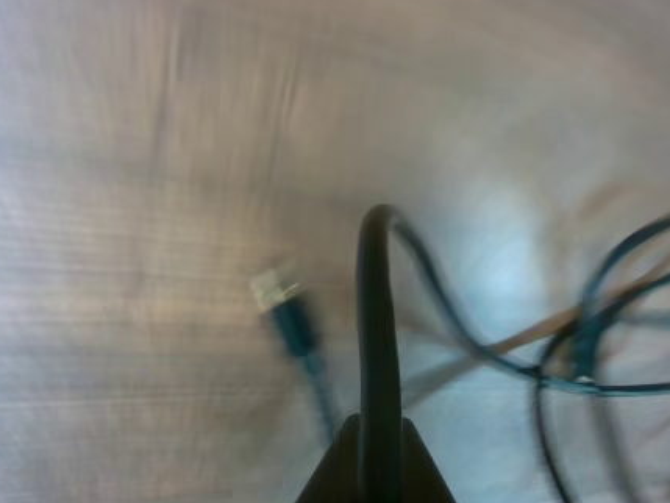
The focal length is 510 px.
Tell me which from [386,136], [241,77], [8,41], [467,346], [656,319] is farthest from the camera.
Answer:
[656,319]

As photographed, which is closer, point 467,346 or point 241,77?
point 241,77

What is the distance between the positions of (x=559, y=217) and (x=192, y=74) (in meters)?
0.169

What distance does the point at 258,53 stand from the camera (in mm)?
170

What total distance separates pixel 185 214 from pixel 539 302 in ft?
0.536

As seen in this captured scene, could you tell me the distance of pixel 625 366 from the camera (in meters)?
0.265

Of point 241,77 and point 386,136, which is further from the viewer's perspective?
point 386,136

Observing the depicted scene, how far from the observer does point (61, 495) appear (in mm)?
165

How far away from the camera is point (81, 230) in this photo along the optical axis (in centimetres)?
15.7

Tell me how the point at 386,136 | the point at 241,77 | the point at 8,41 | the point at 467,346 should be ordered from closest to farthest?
the point at 8,41 < the point at 241,77 < the point at 386,136 < the point at 467,346

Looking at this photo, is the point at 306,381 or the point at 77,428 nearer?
the point at 77,428

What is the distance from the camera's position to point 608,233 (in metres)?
0.245

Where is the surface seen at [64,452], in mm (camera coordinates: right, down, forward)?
(-83, 62, 163)

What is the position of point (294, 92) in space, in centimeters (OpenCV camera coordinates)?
(-1.3, -5.4, 17.6)

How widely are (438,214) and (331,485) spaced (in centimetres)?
15.2

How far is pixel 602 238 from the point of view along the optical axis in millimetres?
244

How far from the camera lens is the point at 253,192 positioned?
0.175m

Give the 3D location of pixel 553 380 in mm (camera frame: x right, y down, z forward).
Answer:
(110, 65, 244)

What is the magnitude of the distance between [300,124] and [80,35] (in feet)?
0.223

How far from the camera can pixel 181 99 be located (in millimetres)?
163

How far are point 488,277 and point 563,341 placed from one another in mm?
62

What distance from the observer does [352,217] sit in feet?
0.624

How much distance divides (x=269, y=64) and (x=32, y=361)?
117 millimetres
